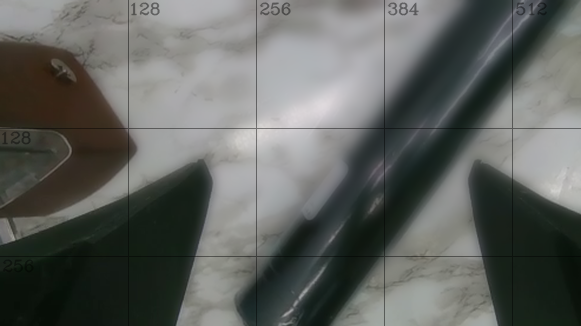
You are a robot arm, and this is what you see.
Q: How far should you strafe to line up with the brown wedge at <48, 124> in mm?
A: About 184mm to the left.
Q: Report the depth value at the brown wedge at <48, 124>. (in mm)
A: About 282mm.
